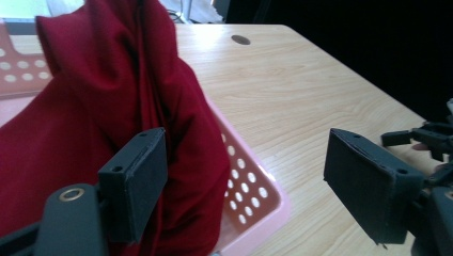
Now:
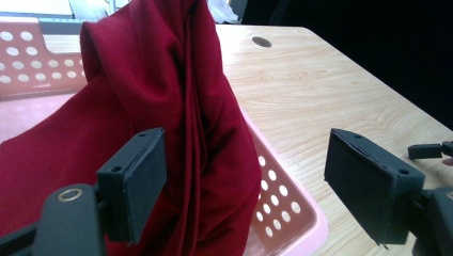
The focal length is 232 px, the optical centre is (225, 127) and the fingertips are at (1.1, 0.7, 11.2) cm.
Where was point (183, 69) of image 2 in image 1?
[137, 59]
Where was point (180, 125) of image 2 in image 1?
[135, 112]
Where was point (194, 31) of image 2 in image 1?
[145, 22]
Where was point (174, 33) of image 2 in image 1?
[124, 24]
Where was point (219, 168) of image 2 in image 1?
[182, 155]
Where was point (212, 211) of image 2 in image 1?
[179, 199]
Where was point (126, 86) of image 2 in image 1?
[80, 78]
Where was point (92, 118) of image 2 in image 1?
[55, 115]
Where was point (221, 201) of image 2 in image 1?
[187, 187]
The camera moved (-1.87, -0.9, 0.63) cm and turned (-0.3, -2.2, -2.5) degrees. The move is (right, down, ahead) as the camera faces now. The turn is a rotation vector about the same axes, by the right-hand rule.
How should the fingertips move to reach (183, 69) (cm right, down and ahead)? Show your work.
Same point in image 1: (137, 59)
Lens distortion: small
With the camera's turn undone = (137, 59) rotated by (0.3, 2.2, 2.5) degrees = (150, 55)
Parallax in x = 150 - 183 = -33 px
Pixels from centre = 150 - 225 = -75 px
Depth = (focal length * move right - pixels from centre * move ahead) / parallax = (232 * (-1.87) - (-75) * 0.63) / (-33) = (-433.84 - (-47.25)) / (-33) = -386.59 / (-33) = 11.7 cm
Right of the camera = (x - centre x) * depth / focal length = (183 - 225) * 11.7 / 232 = -2.1 cm
Down from the camera = (y - centre y) * depth / focal length = (69 - 127) * 11.7 / 232 = -2.9 cm
From the fingertips = (right, down, depth) - fingertips = (-2.1, -2.9, 11.7) - (1.1, 0.7, 11.2) = (-3.2, -3.6, 0.5) cm
Is that point where the fingertips would close? no
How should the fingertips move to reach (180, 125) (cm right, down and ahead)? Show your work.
Same point in image 1: (135, 112)
Lens distortion: small
With the camera's turn undone = (135, 112) rotated by (0.3, 2.2, 2.5) degrees = (146, 107)
Parallax in x = 146 - 180 = -34 px
Pixels from centre = 146 - 225 = -79 px
Depth = (focal length * move right - pixels from centre * move ahead) / parallax = (232 * (-1.87) - (-79) * 0.63) / (-34) = (-433.84 - (-49.77)) / (-34) = -384.07 / (-34) = 11.3 cm
Right of the camera = (x - centre x) * depth / focal length = (180 - 225) * 11.3 / 232 = -2.2 cm
Down from the camera = (y - centre y) * depth / focal length = (125 - 127) * 11.3 / 232 = -0.1 cm
From the fingertips = (right, down, depth) - fingertips = (-2.2, -0.1, 11.3) - (1.1, 0.7, 11.2) = (-3.3, -0.8, 0.1) cm
Is that point where the fingertips would close? maybe
